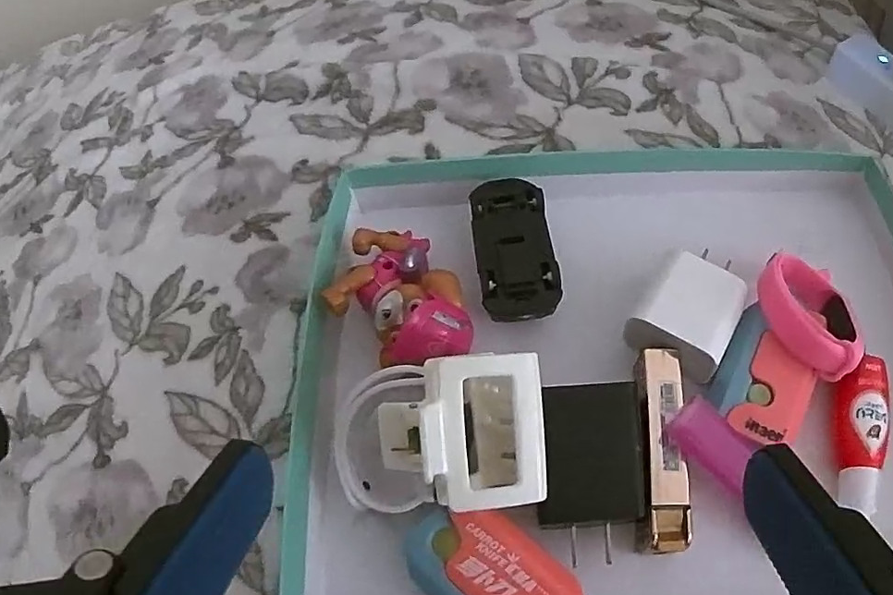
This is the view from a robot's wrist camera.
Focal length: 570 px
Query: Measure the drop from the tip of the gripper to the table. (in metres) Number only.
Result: 0.102
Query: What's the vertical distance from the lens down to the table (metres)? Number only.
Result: 0.230
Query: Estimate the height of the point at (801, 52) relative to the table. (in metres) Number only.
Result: 0.000
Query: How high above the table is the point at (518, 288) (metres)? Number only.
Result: 0.029
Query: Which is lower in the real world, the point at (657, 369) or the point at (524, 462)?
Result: point at (657, 369)
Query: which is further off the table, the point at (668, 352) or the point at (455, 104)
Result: point at (668, 352)
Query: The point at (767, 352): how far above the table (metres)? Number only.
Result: 0.023
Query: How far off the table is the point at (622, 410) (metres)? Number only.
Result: 0.033
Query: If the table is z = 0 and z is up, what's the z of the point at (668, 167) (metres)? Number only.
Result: 0.020
